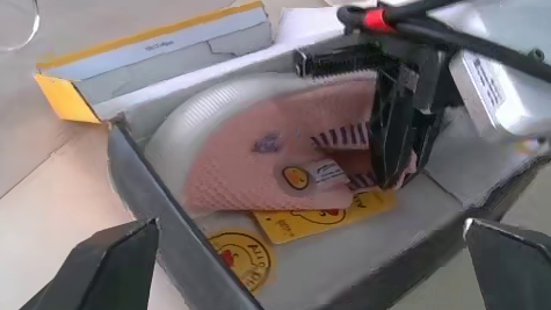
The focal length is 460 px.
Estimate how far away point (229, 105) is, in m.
0.22
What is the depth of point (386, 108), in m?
0.22
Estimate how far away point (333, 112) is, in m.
0.24
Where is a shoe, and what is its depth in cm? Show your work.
Pixel: (266, 142)
Endpoints: (257, 75), (264, 209)
Apparent span = √((264 - 257)² + (209 - 75)²) = 134 px
True span ≈ 6.9 cm
Distance = focal length × true span / apparent span = 460 × 6.9 / 134 = 23.7 cm
